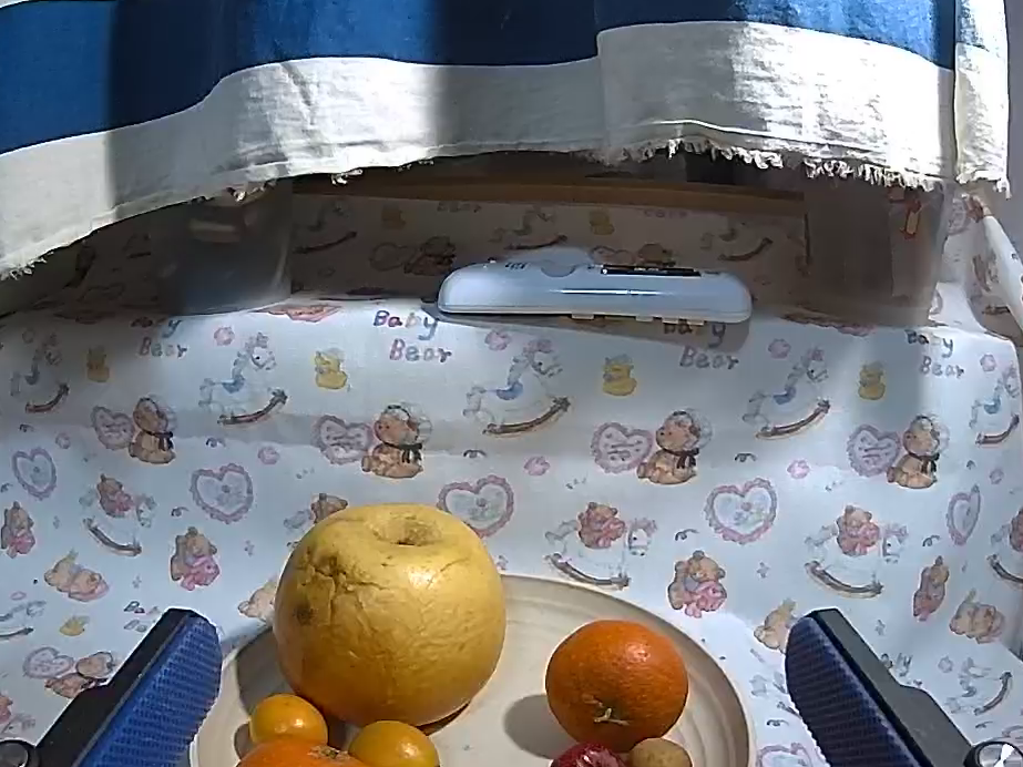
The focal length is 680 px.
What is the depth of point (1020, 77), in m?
0.277
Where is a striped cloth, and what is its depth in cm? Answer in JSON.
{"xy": [285, 2], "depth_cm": 21.6}
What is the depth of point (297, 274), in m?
0.399
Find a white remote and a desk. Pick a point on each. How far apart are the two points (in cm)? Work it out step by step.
White remote: at (595, 293), depth ≈ 29.1 cm
Desk: at (894, 446), depth ≈ 30.4 cm
Offset across the image ≈ 17.2 cm
Depth offset = 30.4 − 29.1 = 1.3 cm
Distance = √(offset across the image² + depth offset²) = √(17.2² + 1.3²) = 17.2 cm
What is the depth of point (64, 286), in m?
0.401
